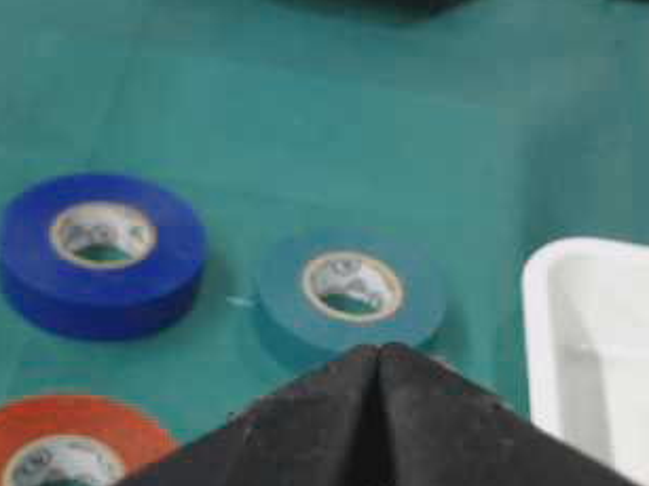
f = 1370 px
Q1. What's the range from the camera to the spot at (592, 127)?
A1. About 65 cm from the camera.

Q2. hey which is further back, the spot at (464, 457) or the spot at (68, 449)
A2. The spot at (68, 449), it's more distant.

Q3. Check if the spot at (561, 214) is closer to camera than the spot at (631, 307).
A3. Nope.

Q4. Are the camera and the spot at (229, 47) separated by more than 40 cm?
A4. Yep.

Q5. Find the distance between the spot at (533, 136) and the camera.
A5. Around 64 cm.

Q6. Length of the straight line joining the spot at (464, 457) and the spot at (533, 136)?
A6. 55 cm or so.

